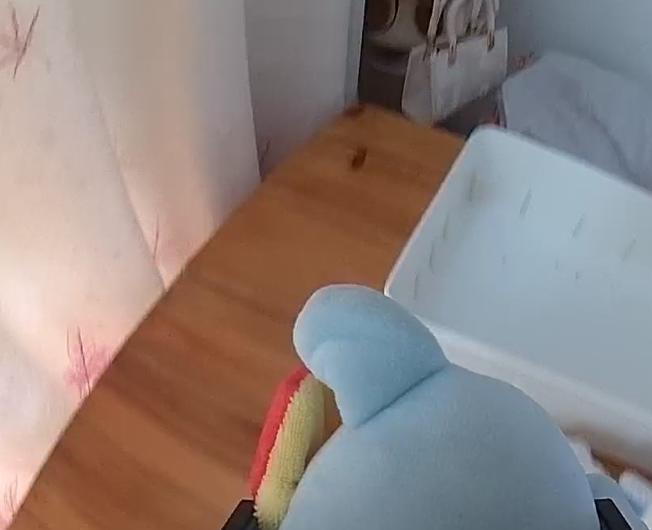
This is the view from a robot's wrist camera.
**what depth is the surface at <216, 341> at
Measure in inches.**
15.6

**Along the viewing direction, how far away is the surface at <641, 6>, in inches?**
31.5

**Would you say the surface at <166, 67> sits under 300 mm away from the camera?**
No

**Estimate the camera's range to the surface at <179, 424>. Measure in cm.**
35.1

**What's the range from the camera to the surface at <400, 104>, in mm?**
910

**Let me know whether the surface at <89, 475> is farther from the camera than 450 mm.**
No

